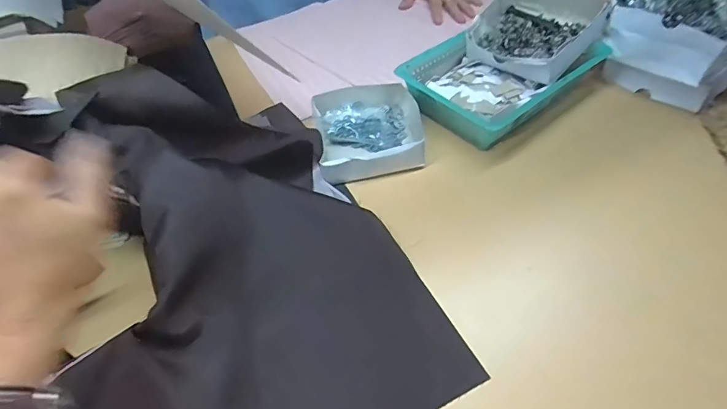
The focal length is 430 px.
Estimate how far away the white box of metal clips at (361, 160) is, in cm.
56.2
